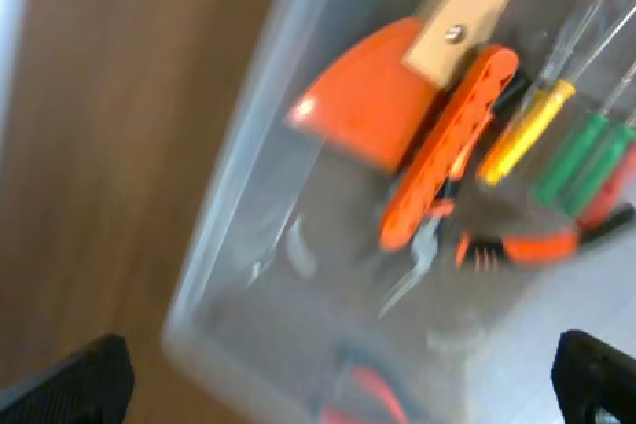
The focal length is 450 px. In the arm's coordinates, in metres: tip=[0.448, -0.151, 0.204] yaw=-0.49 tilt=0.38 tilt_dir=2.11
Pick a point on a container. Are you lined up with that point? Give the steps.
Container: at (287, 280)
Spot straight below the gripper: (443, 181)
Gap right in the picture: about -0.116 m
Gap up in the picture: about -0.095 m
Picture right, in the arm's axes = (cos(yaw), sin(yaw)) = (cos(-0.49), sin(-0.49)) = (0.882, -0.471)
Picture up, in the arm's axes = (-sin(yaw), cos(yaw)) = (0.471, 0.882)
Move = gap right * picture right + gap up * picture up = -0.116 * (0.882, -0.471) + (-0.095) * (0.471, 0.882) = (-0.147, -0.029) m
Goal = tip + move = (0.448, -0.151) + (-0.147, -0.029) = (0.301, -0.180) m
Length of the move = sqrt((-0.147)^2 + (-0.029)^2) = 0.150 m
Lined up (within 0.02 m)? 0.150 >= 0.02, so no
